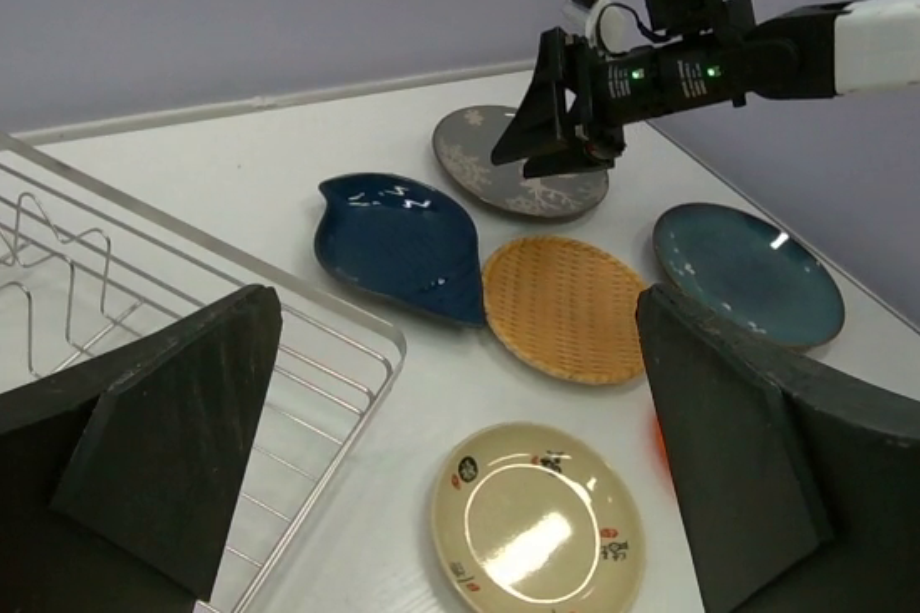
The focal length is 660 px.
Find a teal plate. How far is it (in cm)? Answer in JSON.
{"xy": [746, 270], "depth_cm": 71.8}
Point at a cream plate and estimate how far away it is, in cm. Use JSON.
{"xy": [532, 533], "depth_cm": 44.6}
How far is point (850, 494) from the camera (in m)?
0.06
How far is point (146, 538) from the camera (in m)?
0.09
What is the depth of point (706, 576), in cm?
10.6
